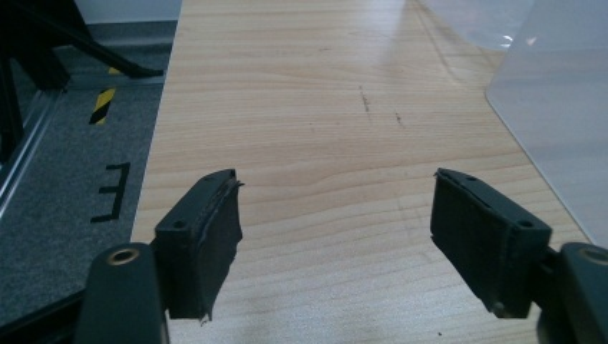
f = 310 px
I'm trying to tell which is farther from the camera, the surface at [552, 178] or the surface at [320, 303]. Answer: The surface at [552, 178]
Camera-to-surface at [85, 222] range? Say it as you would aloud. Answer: Seventy-five centimetres
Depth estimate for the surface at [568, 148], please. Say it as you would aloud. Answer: Eighteen centimetres
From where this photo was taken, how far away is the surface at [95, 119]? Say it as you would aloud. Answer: Ninety-six centimetres
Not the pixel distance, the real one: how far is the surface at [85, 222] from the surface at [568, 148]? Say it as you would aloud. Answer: Ninety centimetres
